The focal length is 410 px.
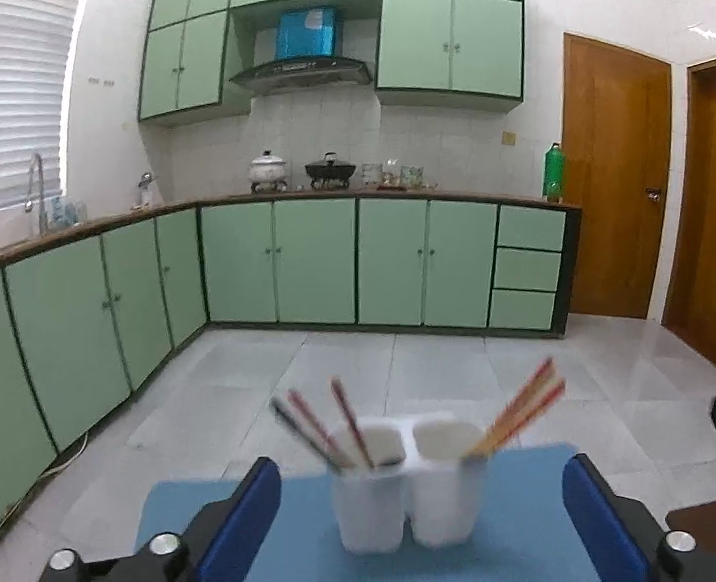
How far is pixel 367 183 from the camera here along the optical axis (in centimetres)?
222.0

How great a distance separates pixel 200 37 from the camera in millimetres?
2012

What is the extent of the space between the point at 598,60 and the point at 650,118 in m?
0.561

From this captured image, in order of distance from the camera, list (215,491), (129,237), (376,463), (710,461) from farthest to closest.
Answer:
(129,237) > (710,461) > (215,491) > (376,463)

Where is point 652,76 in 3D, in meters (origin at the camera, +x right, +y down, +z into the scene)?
(2.003, -1.681, 2.040)

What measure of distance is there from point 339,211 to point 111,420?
1499 mm

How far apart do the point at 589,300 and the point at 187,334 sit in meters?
2.666

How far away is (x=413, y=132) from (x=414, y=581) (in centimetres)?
252.9

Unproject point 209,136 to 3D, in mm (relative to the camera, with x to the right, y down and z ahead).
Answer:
(-1087, -1123, 2625)

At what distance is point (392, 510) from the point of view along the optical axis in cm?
32.6

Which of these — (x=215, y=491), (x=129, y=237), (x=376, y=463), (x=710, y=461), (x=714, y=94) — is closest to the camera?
(x=376, y=463)

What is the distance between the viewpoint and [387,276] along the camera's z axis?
2.178 meters

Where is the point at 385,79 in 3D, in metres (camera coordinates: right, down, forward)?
(0.109, -1.152, 1.973)

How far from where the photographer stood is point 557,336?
2153 mm

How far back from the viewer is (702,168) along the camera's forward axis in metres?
1.996

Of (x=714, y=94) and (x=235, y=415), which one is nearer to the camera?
(x=235, y=415)

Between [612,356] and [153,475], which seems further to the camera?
[612,356]

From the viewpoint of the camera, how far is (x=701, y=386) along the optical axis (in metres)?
1.491

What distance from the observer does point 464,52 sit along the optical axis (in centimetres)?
186.6

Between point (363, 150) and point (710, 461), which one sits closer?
point (710, 461)

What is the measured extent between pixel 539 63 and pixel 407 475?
2771 mm

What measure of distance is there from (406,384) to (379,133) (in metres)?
1.634

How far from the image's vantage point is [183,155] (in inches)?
105.49
